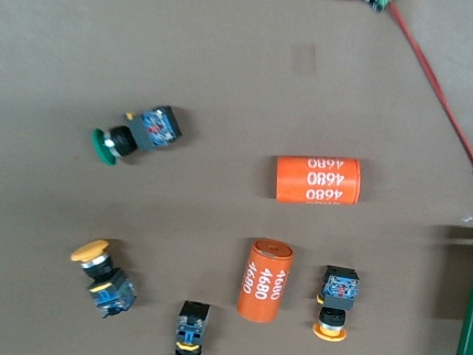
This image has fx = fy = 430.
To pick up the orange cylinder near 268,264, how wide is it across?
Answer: 4.3 cm
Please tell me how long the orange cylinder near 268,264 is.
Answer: 8.7 cm
